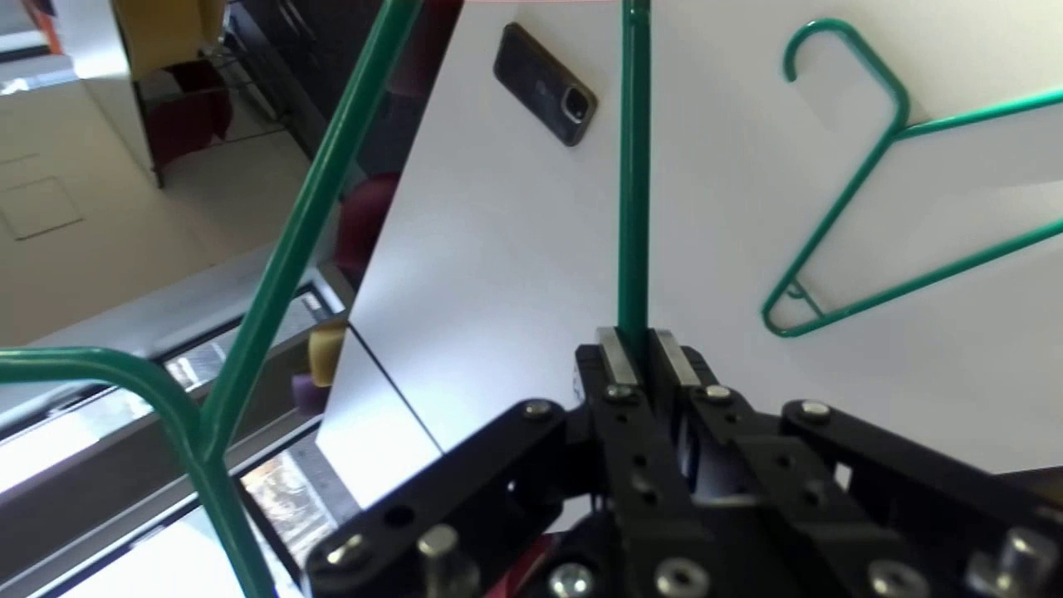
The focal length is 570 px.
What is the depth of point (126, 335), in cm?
286.3
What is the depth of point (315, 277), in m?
3.716
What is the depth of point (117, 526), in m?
2.669
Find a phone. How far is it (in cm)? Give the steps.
Location: (533, 75)
Edges: (501, 43), (586, 126)
Size in the image = √((586 − 501)² + (126 − 43)²) = 119 px
Physical size ≈ 14.9 cm
Depth = focal length × physical size ÷ size in the image = 570 × 14.9 ÷ 119 = 71.4 cm
